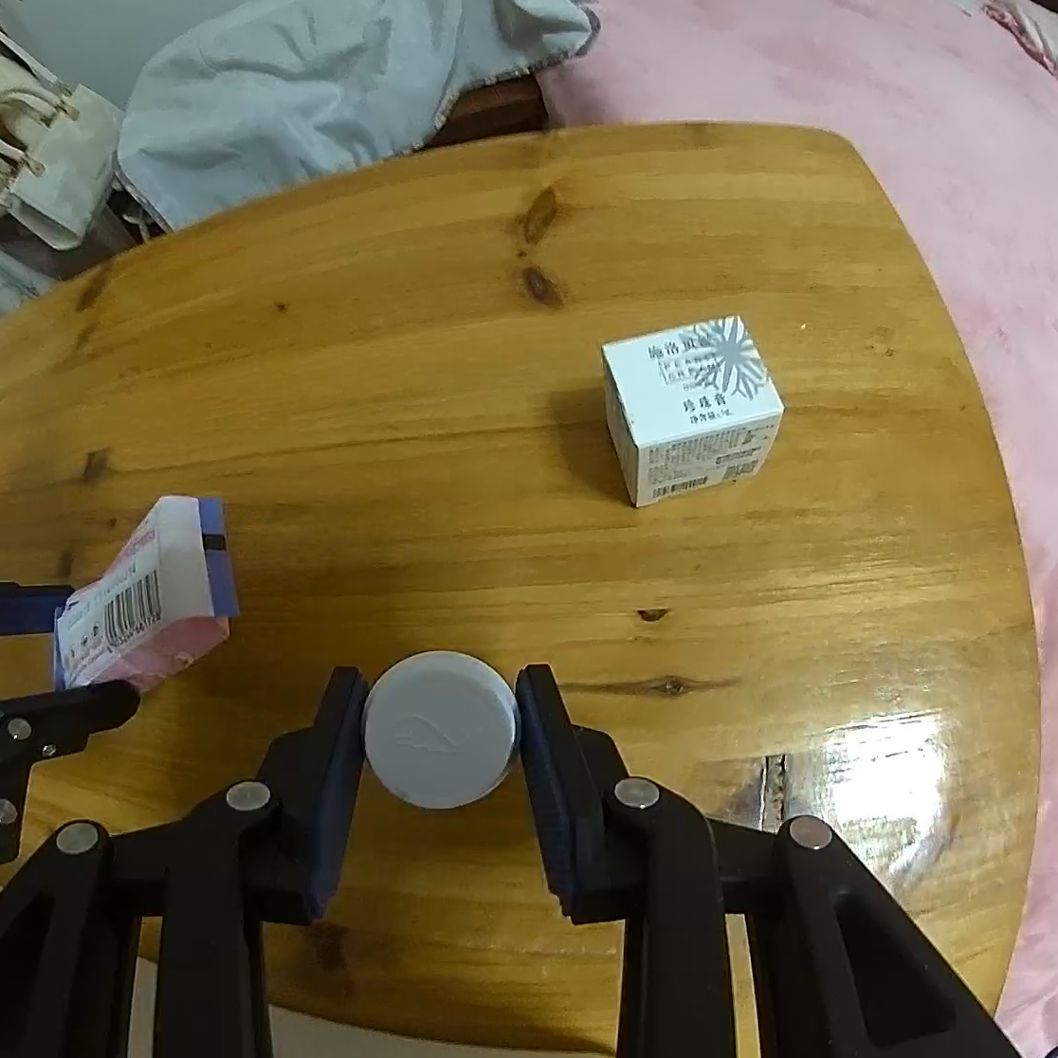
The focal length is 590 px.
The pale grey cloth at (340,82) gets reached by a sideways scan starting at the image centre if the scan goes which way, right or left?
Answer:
Left.
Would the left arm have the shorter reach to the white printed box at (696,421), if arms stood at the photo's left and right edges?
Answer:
No.
